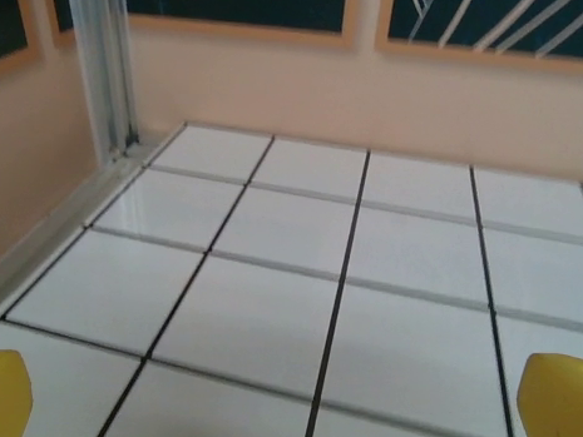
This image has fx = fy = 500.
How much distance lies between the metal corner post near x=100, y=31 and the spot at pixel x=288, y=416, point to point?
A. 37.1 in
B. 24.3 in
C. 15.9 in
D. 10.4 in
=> C.
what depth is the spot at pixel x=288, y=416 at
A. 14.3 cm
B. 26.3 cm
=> B.
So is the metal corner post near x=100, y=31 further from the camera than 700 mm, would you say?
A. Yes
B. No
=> B.
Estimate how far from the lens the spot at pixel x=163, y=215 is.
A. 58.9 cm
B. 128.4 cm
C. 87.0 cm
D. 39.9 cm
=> D.
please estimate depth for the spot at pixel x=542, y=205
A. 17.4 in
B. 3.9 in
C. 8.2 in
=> A.
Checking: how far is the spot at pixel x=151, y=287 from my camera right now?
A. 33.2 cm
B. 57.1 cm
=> A.
